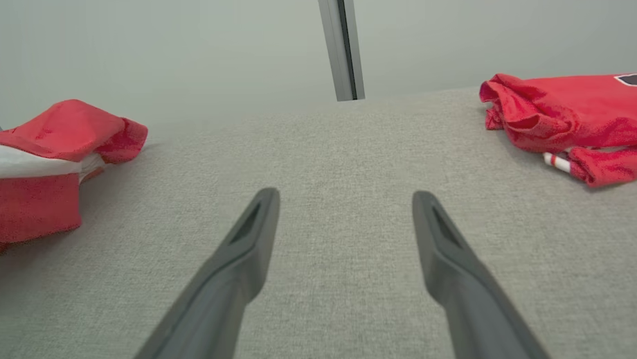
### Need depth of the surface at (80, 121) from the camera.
approximately 0.330 meters

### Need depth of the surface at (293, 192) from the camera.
approximately 0.287 meters

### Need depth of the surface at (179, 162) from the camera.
approximately 0.383 meters

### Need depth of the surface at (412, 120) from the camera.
approximately 0.364 meters

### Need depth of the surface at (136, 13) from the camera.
approximately 0.756 meters

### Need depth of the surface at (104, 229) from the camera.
approximately 0.303 meters

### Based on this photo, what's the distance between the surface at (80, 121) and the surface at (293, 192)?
approximately 0.212 meters

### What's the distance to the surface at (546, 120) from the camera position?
approximately 0.233 meters

